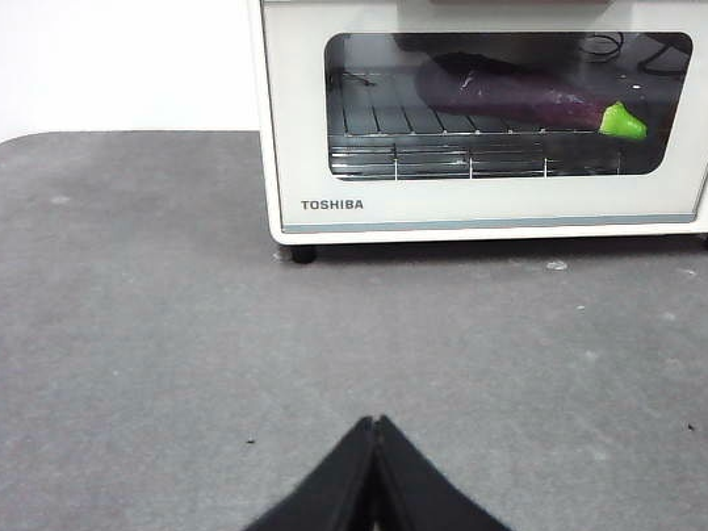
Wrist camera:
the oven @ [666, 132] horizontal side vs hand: right
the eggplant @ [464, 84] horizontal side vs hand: right
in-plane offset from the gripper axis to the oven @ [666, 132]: 18.8 centimetres right, then 4.7 centimetres up
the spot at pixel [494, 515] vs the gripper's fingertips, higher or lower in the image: lower
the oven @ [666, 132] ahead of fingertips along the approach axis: 30.1 centimetres
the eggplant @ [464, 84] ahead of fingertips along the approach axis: 28.9 centimetres
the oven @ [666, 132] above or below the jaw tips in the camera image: above
